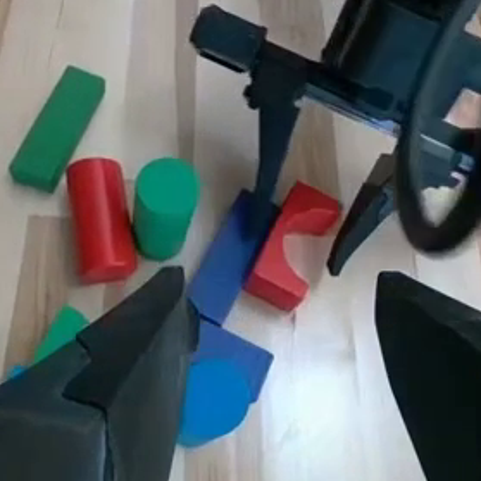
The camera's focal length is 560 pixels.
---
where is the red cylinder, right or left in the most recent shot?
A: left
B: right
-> A
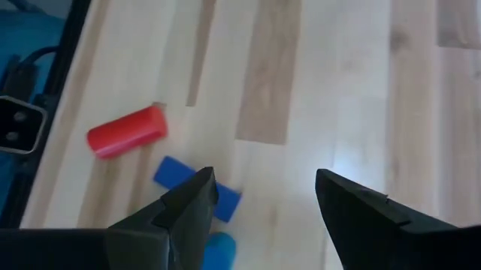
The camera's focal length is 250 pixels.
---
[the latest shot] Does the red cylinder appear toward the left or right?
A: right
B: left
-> B
